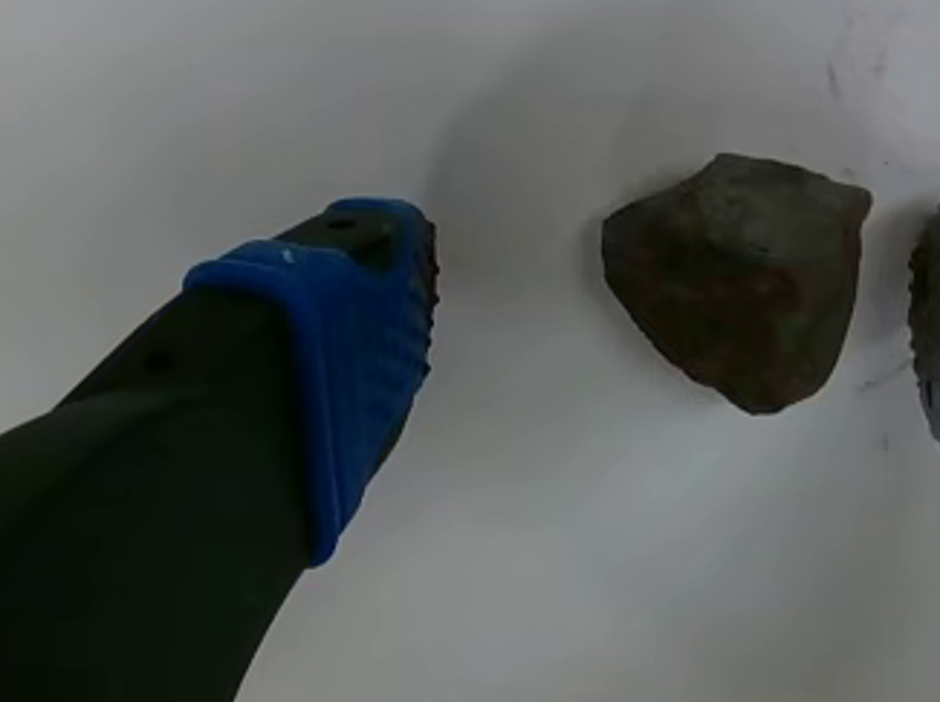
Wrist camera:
Question: Teleop here, how wide is the brown mineral at column 744, row 273 so I can set the jaws? A rough figure will do.
Answer: Around 24 millimetres, I'd say.

Question: Checking: how far is the brown mineral at column 744, row 273 from my camera right now? A rough figure will do.
Answer: Roughly 100 millimetres.

